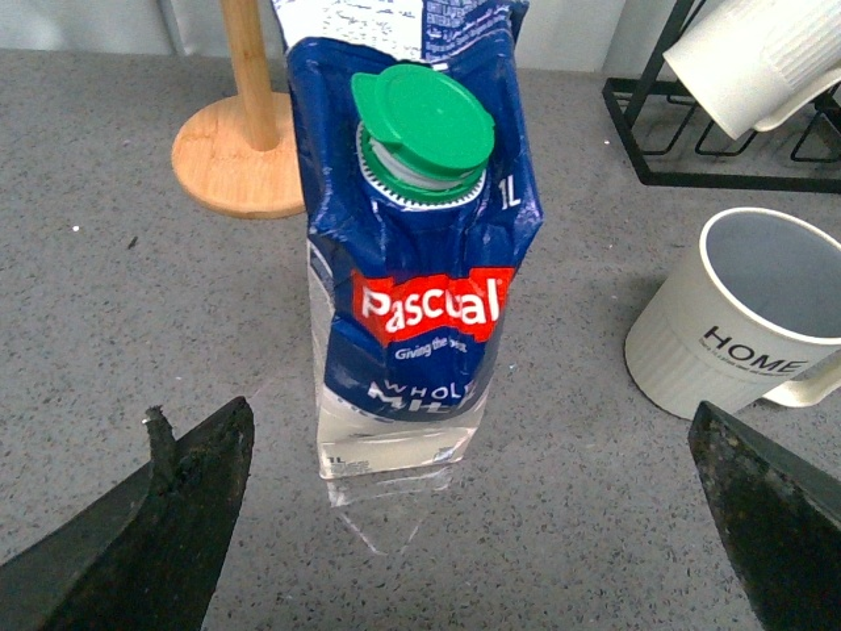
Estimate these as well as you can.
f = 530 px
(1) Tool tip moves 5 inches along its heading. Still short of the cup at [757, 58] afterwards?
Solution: Yep.
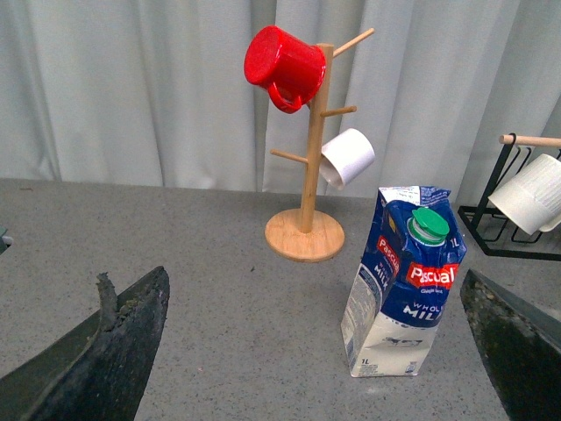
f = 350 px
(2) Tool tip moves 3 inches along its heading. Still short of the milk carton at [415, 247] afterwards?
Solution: Yep.
